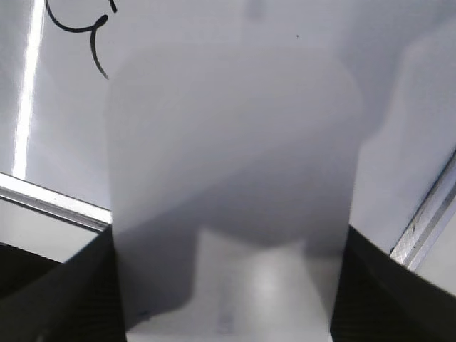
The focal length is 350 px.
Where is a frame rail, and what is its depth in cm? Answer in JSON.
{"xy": [50, 199], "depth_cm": 24.1}
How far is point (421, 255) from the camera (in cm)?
23.0
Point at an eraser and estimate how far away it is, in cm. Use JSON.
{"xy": [232, 178], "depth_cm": 8.9}
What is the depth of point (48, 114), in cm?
22.1
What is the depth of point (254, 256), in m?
0.10
